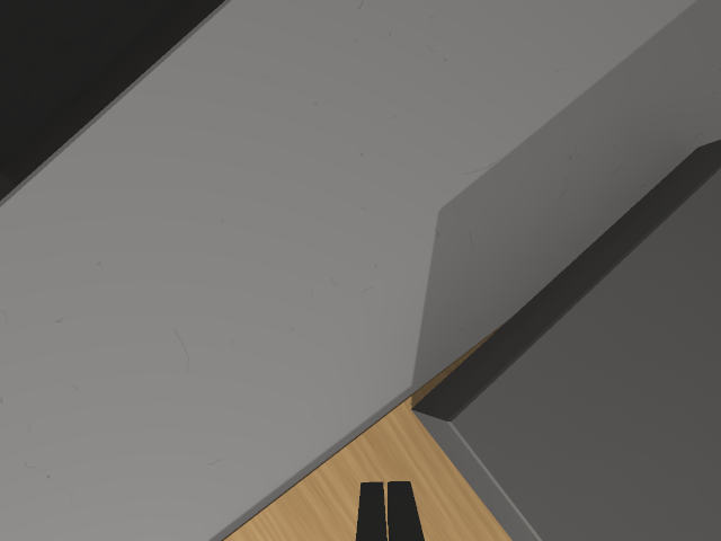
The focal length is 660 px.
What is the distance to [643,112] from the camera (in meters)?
0.274

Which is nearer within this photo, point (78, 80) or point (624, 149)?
point (624, 149)

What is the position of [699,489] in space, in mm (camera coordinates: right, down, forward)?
(115, 75, 224)

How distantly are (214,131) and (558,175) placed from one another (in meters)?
0.133

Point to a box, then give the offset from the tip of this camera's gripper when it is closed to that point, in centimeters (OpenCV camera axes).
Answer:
(605, 383), offset (7.6, -0.9, 8.6)

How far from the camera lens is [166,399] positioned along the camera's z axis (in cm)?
21.2

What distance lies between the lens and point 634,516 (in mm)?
216

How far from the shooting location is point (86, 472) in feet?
0.669

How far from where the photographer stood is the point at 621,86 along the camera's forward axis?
0.272 metres

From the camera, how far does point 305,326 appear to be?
0.227m

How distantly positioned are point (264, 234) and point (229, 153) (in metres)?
0.030

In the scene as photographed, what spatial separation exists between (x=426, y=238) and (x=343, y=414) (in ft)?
0.231

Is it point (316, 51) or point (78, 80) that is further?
point (78, 80)

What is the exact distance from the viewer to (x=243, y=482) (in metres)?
0.217

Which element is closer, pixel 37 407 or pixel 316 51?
pixel 37 407

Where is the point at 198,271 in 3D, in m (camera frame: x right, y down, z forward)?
(-0.054, 0.000, 0.219)

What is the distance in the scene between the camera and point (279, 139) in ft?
0.755
